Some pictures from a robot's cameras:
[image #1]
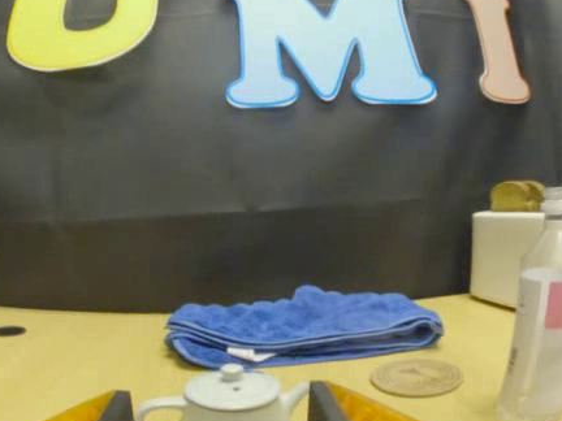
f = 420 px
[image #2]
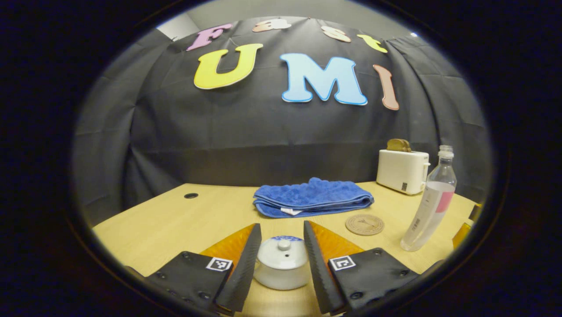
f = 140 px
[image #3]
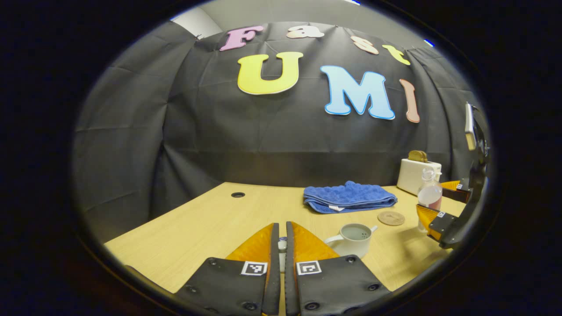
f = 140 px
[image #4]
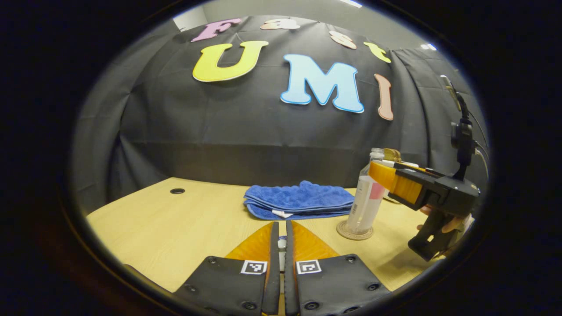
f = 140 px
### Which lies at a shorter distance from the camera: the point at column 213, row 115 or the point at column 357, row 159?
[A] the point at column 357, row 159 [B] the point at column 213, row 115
B

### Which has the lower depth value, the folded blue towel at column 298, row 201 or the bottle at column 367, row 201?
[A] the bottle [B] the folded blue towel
A

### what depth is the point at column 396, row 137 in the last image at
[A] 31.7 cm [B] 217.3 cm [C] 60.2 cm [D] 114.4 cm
C

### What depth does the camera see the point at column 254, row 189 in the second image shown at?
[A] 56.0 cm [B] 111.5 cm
A

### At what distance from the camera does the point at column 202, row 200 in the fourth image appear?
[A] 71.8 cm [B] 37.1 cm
B

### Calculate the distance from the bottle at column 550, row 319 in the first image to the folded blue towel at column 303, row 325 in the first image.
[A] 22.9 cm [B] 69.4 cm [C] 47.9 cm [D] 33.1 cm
D

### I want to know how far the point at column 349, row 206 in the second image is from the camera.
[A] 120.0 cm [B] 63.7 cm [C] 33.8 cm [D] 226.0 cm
C

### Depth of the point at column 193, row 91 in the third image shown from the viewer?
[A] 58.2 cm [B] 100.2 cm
A

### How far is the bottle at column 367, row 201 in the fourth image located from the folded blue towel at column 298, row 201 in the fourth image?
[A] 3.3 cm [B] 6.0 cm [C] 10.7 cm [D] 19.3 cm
D

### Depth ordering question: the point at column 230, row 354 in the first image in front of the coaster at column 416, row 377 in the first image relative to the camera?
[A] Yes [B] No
B

